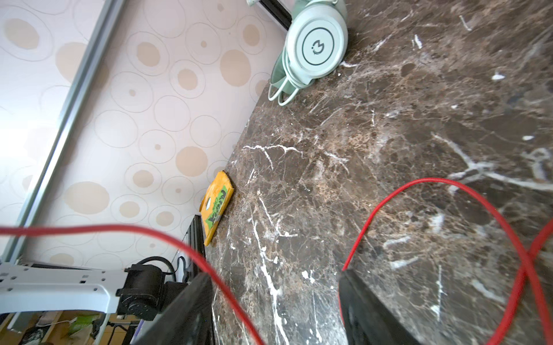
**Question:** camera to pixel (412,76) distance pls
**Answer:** 220 mm

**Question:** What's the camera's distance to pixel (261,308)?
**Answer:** 277 mm

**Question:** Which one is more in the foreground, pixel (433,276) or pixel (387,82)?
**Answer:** pixel (433,276)

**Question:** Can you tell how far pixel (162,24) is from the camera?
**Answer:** 547 mm

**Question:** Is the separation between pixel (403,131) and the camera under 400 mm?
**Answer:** yes

